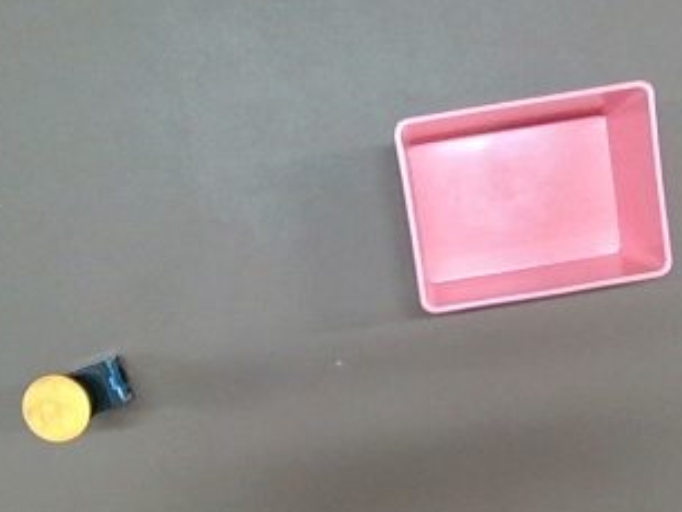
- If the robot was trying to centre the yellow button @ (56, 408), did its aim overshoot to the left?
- no
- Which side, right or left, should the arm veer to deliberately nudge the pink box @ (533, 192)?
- right
